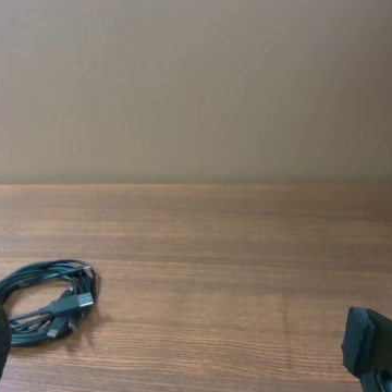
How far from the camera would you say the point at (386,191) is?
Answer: ~593 millimetres.
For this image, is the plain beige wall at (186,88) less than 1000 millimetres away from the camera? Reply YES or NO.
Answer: YES.
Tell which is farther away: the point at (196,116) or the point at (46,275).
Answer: The point at (196,116).
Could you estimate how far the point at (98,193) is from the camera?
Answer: ~612 millimetres.
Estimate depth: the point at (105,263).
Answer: ~428 millimetres.
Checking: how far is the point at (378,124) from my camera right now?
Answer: ~593 millimetres.
